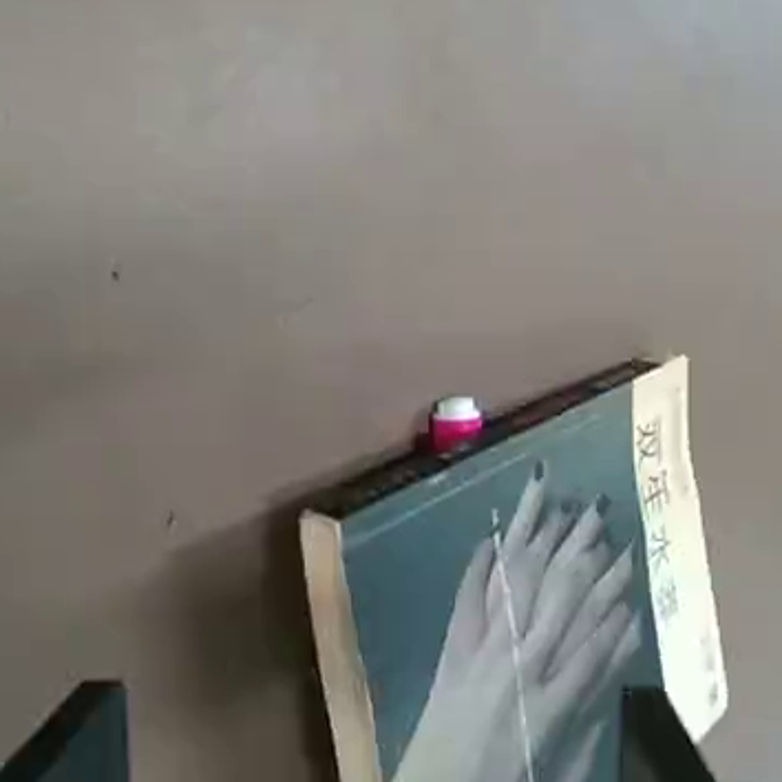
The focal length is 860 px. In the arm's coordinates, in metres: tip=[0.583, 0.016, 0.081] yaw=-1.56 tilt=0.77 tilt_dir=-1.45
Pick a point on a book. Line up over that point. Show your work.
Book: at (504, 579)
Spot straight below the gripper: (169, 611)
Error right in the picture ≈ 0.095 m
Error up in the picture ≈ -0.003 m
Picture right, in the arm's axes = (cos(yaw), sin(yaw)) = (cos(-1.56), sin(-1.56)) = (0.011, -1.000)
Picture up, in the arm's axes = (-sin(yaw), cos(yaw)) = (1.000, 0.011)
Move = error right * picture right + error up * picture up = 0.095 * (0.011, -1.000) + (-0.003) * (1.000, 0.011) = (-0.002, -0.095) m
Goal = tip + move = (0.583, 0.016) + (-0.002, -0.095) = (0.581, -0.079) m
Length of the move = sqrt((-0.002)^2 + (-0.095)^2) = 0.095 m
Already lined up (within 0.02 m)? 0.095 >= 0.02, so no
